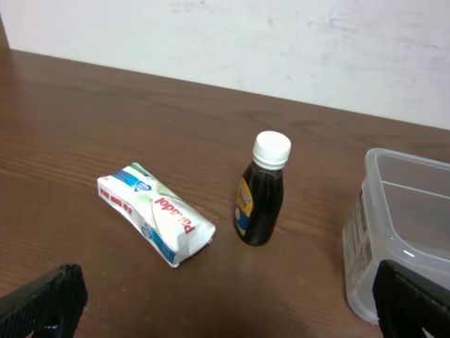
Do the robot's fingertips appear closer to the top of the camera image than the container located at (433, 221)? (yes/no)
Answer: no
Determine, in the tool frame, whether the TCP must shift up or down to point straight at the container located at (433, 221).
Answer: down
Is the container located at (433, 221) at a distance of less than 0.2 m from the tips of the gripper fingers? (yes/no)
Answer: no
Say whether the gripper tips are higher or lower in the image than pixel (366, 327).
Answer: higher
